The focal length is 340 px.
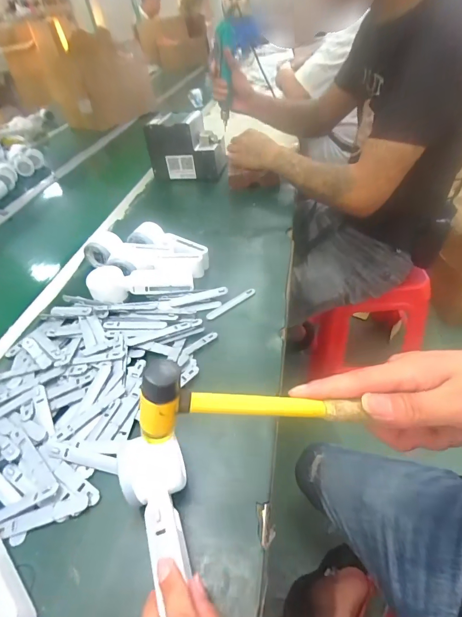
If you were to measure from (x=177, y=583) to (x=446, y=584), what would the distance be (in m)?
0.337

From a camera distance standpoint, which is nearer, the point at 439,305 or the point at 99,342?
the point at 99,342

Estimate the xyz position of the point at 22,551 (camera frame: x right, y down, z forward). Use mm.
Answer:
(-196, 227, 319)

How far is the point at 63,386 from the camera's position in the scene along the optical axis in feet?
1.407

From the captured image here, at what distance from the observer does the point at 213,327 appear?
0.503 m

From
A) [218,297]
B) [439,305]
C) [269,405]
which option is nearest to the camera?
[269,405]

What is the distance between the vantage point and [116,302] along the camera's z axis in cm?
54.9

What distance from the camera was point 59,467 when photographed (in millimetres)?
361

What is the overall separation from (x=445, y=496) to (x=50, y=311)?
654 millimetres

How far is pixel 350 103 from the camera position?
1.042 m

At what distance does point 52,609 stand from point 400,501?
0.444 metres

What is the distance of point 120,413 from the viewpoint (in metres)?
0.401

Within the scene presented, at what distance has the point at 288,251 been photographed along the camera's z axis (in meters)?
0.643

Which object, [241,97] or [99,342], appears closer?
[99,342]

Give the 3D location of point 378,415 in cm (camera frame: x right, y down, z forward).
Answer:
(10.1, 7.3, 23.3)

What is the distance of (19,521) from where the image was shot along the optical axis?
331 millimetres

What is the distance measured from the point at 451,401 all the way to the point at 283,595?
2.938 feet

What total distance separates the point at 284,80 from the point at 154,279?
132.4cm

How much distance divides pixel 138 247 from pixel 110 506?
1.365ft

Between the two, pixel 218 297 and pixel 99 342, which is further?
pixel 218 297

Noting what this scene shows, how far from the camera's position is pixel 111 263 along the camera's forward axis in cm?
57.0

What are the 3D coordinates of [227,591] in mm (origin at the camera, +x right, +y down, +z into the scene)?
(-3, 234, 281)

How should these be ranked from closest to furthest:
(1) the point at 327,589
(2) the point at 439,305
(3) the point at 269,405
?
1. (3) the point at 269,405
2. (1) the point at 327,589
3. (2) the point at 439,305
